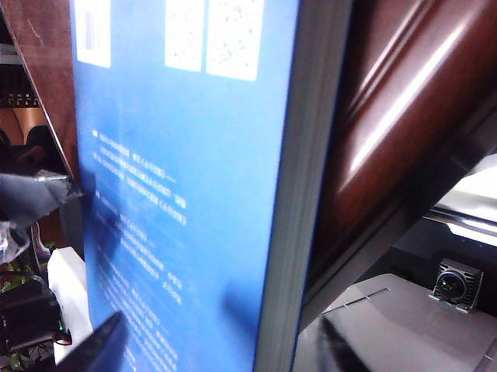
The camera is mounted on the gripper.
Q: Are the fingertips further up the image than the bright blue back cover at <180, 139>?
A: No.
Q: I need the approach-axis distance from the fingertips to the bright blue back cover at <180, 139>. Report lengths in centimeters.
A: The bright blue back cover at <180, 139>: 3.5 cm.
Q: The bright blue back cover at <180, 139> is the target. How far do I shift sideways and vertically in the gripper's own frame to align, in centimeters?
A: Move 1.6 cm to the left and 5.1 cm up.
